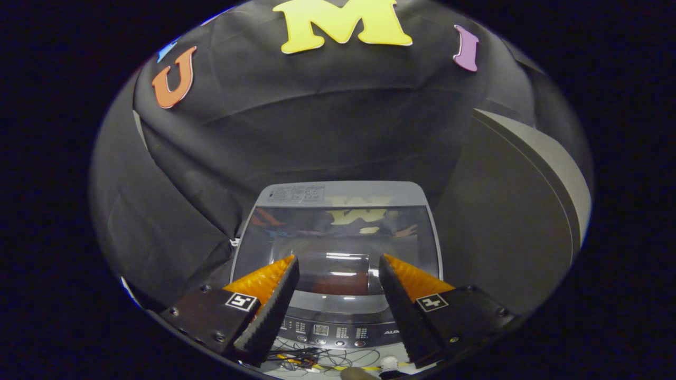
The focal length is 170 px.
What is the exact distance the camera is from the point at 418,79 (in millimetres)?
218

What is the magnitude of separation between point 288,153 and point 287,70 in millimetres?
214

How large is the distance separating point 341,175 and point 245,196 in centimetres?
31.9

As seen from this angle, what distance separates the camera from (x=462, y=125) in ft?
0.974

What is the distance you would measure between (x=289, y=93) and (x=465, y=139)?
16.59 inches

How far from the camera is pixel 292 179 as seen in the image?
429mm

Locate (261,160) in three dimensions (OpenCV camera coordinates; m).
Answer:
(-0.199, -0.090, 0.375)

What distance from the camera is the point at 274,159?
0.376m

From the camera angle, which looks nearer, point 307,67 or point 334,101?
point 307,67

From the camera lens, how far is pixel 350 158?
38.1 cm

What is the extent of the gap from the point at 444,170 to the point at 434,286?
1.386 feet

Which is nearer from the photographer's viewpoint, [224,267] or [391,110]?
[391,110]

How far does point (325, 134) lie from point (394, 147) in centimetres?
15.6

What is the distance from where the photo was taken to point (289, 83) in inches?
9.07

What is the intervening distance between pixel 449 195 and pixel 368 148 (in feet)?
1.163

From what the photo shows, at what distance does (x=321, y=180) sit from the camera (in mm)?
434

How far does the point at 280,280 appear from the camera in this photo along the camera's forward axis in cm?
10.1

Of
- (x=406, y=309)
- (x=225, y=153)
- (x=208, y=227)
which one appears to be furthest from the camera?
(x=208, y=227)

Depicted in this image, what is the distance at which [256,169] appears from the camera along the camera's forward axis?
39.7 centimetres

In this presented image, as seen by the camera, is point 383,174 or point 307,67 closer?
point 307,67

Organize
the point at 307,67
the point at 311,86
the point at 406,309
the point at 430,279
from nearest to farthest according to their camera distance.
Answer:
the point at 406,309, the point at 430,279, the point at 307,67, the point at 311,86

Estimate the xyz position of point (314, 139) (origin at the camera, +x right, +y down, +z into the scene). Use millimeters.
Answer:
(-59, -128, 338)

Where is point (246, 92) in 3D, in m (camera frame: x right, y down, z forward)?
(-0.185, -0.222, 0.230)
